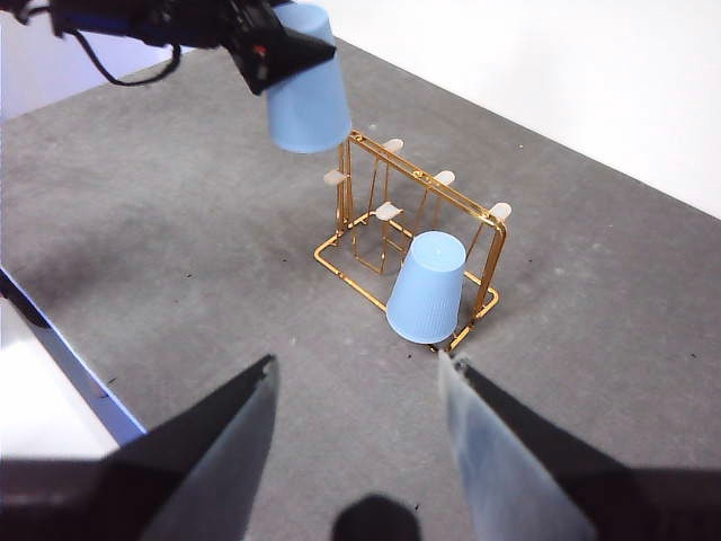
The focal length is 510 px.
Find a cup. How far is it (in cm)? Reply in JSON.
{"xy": [424, 303], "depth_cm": 51.8}
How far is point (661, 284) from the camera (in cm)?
68.7
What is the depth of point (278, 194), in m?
0.751
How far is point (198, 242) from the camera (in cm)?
67.9
